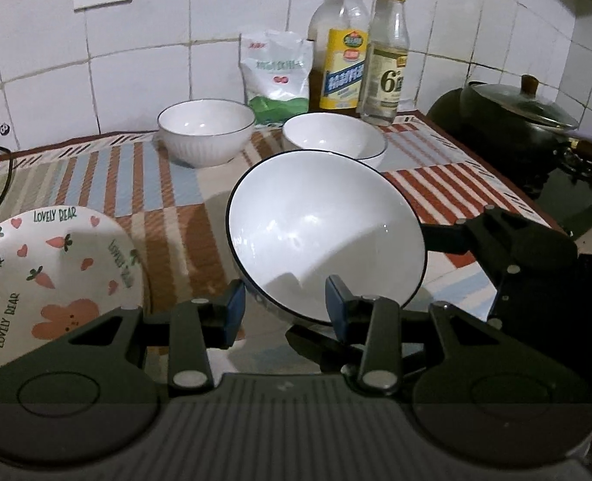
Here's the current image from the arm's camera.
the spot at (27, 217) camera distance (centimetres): 21.4
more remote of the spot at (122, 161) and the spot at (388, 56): spot at (388, 56)
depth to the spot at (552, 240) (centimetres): 14.4
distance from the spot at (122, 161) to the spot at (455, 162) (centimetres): 49.6
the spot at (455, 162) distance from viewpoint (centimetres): 46.7
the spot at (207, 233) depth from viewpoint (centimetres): 29.6
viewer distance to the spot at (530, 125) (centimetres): 42.0
